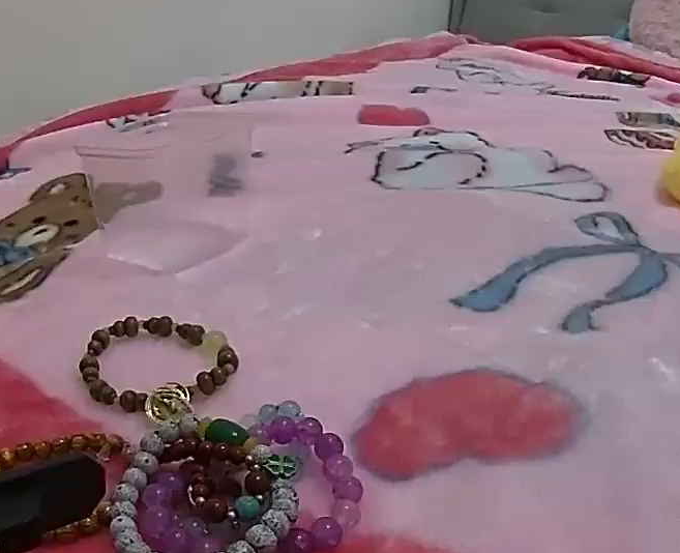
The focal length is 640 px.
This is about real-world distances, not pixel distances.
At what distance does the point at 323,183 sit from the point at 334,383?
278mm

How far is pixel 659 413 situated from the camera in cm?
22.0

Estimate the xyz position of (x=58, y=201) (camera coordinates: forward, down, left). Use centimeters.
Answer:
(55.1, -8.0, 26.1)

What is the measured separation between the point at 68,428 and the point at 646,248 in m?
0.362

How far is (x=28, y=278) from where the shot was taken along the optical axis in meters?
0.394

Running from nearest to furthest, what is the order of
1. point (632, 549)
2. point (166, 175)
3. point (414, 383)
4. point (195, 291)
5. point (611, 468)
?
point (632, 549)
point (611, 468)
point (414, 383)
point (195, 291)
point (166, 175)

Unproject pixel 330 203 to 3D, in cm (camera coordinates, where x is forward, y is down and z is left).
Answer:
(46.6, -5.4, 0.7)

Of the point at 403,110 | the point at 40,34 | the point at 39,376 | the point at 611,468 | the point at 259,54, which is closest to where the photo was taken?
the point at 611,468

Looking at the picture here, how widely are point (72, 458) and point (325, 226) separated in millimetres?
296

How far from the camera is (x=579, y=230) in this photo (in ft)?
1.368

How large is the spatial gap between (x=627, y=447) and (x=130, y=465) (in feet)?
0.597

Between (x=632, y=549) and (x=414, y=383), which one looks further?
(x=414, y=383)

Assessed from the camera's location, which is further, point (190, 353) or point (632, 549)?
point (190, 353)

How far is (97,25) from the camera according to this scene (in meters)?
1.115

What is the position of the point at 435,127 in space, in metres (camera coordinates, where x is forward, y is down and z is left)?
(0.738, -0.178, -0.107)

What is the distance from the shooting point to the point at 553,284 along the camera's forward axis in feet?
1.116

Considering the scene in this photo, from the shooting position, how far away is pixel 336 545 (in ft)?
0.577

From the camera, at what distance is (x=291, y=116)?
77.8 centimetres

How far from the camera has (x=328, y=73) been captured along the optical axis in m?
1.193

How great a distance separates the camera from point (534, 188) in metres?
0.512

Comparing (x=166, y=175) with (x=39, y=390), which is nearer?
(x=39, y=390)

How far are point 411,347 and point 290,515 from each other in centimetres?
11.9

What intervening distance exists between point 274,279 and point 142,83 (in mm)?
1042
